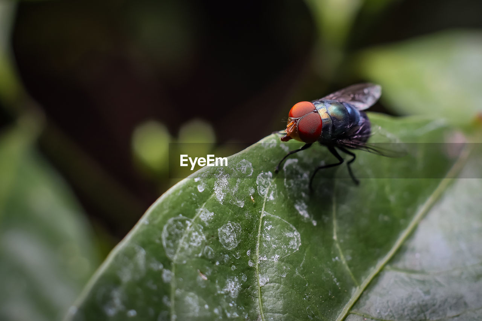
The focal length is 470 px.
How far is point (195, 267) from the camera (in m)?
0.034
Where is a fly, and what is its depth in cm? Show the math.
Location: (335, 125)
Edge pixels: (275, 170), (380, 94)
Apparent span = √((380 − 275)² + (170 − 94)²) = 130 px
True span ≈ 1.2 cm
Depth = focal length × true span / apparent span = 470 × 1.2 / 130 = 4.3 cm
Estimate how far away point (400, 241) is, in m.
0.040
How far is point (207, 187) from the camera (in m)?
0.034
